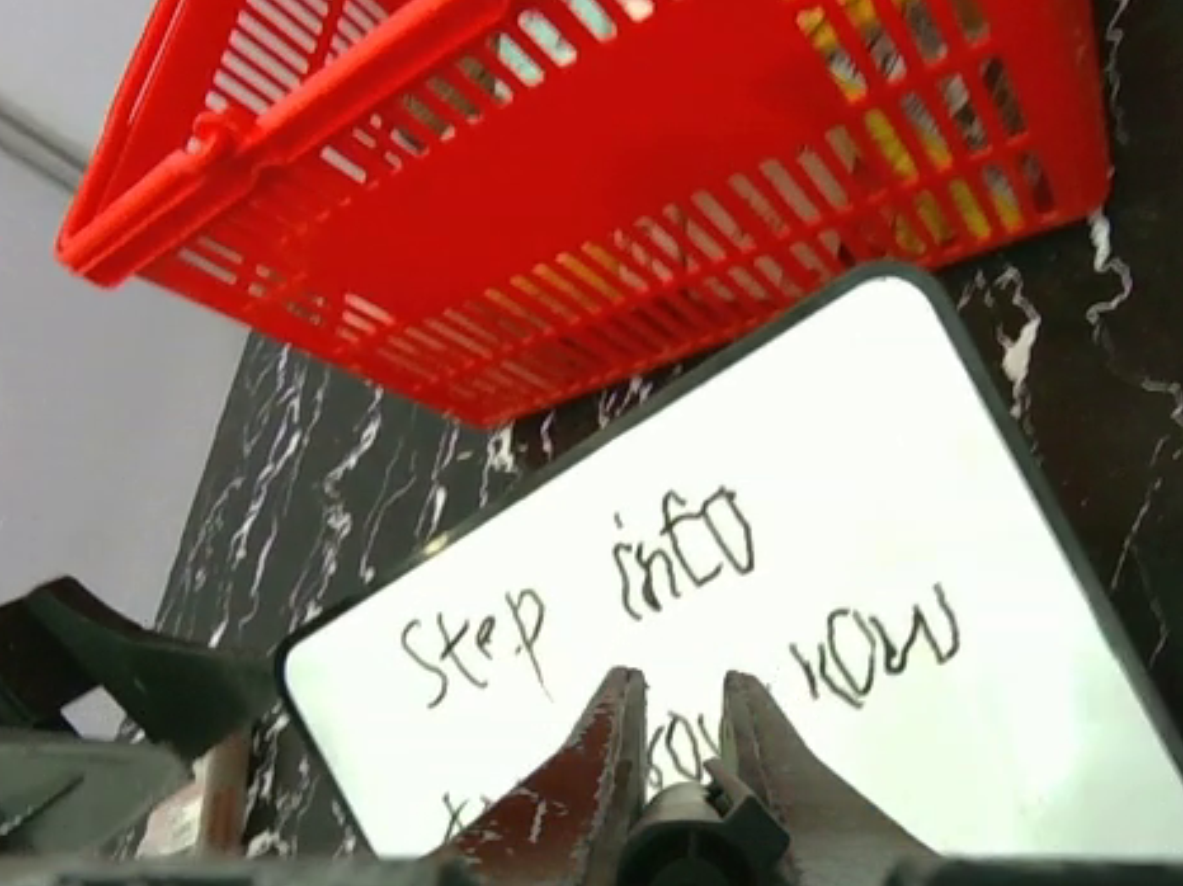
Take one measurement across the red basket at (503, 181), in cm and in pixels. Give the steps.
Physical size ≈ 45.8 cm
Opposite edges: (82, 187), (1105, 187)
Apparent size = 1105 − 82 = 1023 px
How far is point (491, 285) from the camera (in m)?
0.464
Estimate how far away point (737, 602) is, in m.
0.313
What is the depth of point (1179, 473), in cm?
35.3
